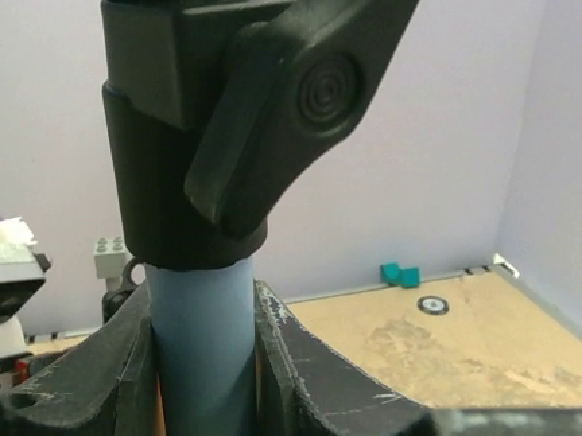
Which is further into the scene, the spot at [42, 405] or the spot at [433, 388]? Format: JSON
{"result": "spot at [433, 388]"}
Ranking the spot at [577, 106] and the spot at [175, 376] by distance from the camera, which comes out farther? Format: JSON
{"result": "spot at [577, 106]"}
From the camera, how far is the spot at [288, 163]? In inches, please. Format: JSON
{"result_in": 3.1}
